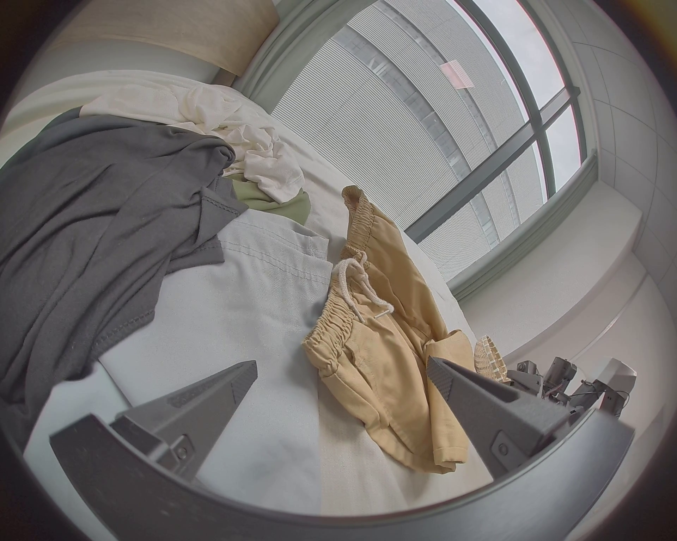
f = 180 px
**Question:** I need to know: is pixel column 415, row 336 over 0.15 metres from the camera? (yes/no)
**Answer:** yes

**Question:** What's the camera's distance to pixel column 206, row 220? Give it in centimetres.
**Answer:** 10.9 centimetres

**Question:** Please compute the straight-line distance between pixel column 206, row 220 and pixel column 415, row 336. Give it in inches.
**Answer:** 11.6 inches

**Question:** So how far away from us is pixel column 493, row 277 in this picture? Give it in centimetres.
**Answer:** 160.6 centimetres

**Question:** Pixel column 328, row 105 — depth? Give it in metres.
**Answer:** 0.848 metres

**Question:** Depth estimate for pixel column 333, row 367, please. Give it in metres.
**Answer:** 0.117 metres

